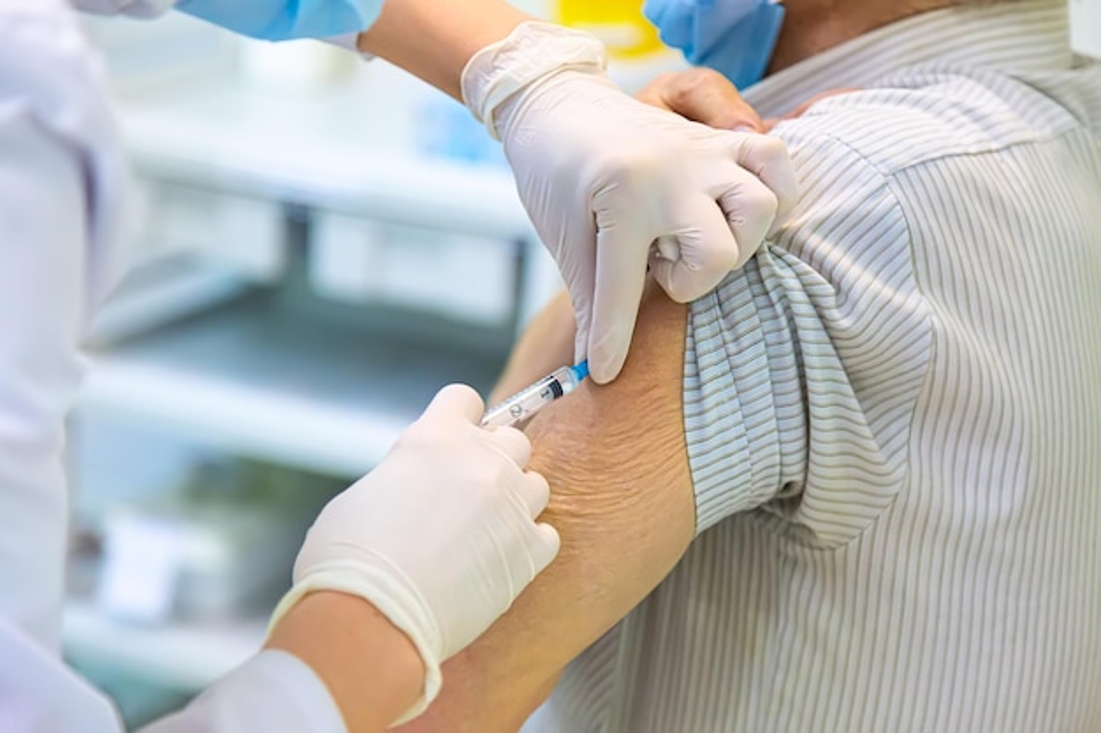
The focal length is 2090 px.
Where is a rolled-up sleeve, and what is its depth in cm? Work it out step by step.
Pixel: (811, 361)
Edge pixels: (776, 522), (853, 153)
Apparent span = sqrt((853 - 776)^2 + (522 - 153)^2) = 377 px
Physical span: about 16.5 cm
Depth = focal length * physical span / apparent span = 2090 * 16.5 / 377 = 91.5 cm
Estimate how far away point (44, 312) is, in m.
0.656
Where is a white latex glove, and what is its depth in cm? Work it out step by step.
Pixel: (621, 181)
Edge pixels: (488, 48), (720, 280)
Apparent span = sqrt((720 - 488)^2 + (280 - 48)^2) = 328 px
Physical span: about 14.3 cm
Depth = focal length * physical span / apparent span = 2090 * 14.3 / 328 = 91.1 cm
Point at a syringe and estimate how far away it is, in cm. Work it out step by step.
Pixel: (535, 396)
Edge pixels: (482, 426), (588, 366)
Apparent span = sqrt((588 - 482)^2 + (426 - 366)^2) = 122 px
Physical span: about 5.5 cm
Depth = focal length * physical span / apparent span = 2090 * 5.5 / 122 = 94.2 cm
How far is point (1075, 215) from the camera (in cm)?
96.3
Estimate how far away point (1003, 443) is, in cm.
92.9
